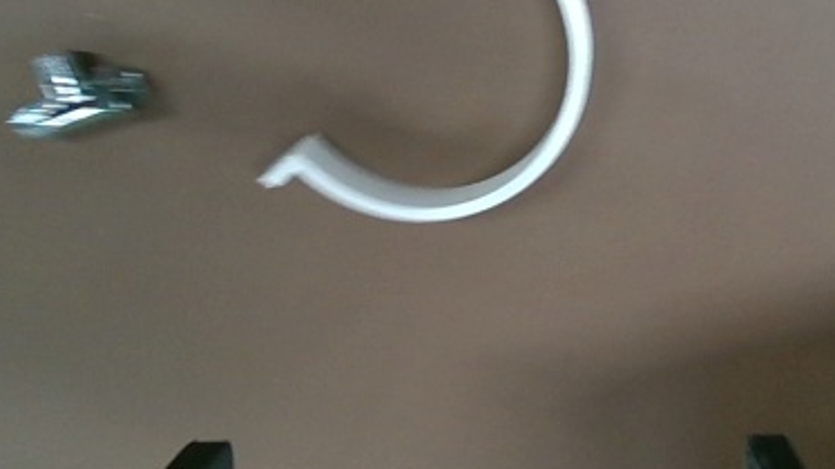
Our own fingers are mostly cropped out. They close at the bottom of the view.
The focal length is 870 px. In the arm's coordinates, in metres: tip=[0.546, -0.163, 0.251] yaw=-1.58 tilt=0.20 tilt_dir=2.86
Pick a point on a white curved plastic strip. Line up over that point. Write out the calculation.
White curved plastic strip: pixel (391, 199)
Spot straight below the gripper: (556, 109)
Offset right in the image ~ -0.082 m
Offset up in the image ~ -0.045 m
Image right, in the arm's axes = (cos(yaw), sin(yaw)) = (cos(-1.58), sin(-1.58)) = (-0.009, -1.000)
Image up, in the arm's axes = (-sin(yaw), cos(yaw)) = (1.000, -0.009)
Move = offset right * image right + offset up * image up = -0.082 * (-0.009, -1.000) + (-0.045) * (1.000, -0.009) = (-0.044, 0.082) m
Goal = tip + move = (0.546, -0.163) + (-0.044, 0.082) = (0.502, -0.081) m
Distance to move = sqrt((-0.044)**2 + 0.082**2) = 0.093 m
Lined up before the move (within 0.02 m)? 0.093 >= 0.02, so no
